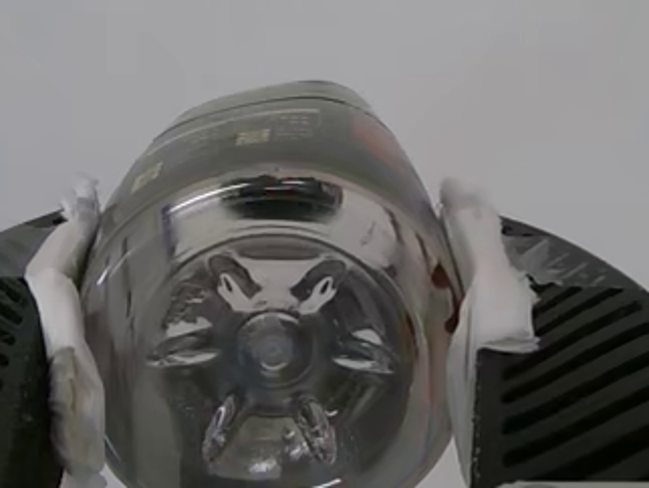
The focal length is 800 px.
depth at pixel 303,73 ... 18.7 in.
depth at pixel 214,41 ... 18.7 in.
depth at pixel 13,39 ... 19.0 in.
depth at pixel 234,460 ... 4.4 in.
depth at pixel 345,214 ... 4.1 in.
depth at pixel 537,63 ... 18.6 in.
